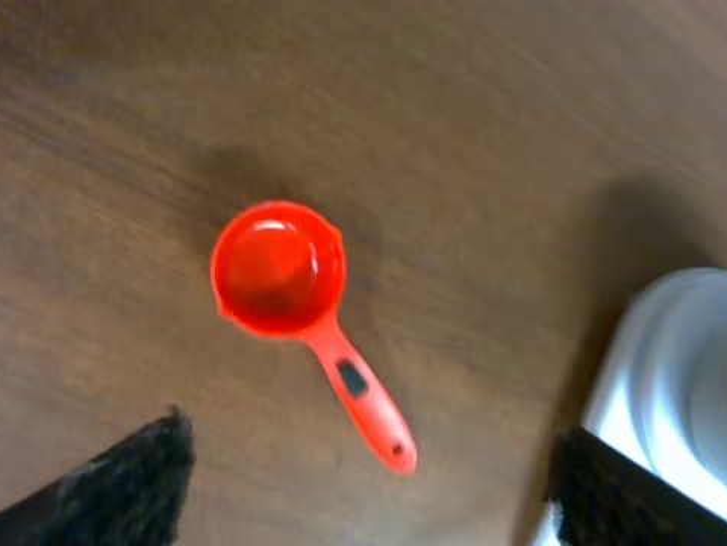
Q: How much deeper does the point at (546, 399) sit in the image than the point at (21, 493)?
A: 0.078 m
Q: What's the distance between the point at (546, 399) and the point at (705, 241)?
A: 0.169 m
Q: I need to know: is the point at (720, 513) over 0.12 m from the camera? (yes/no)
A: yes
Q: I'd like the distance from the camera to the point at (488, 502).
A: 0.266 m
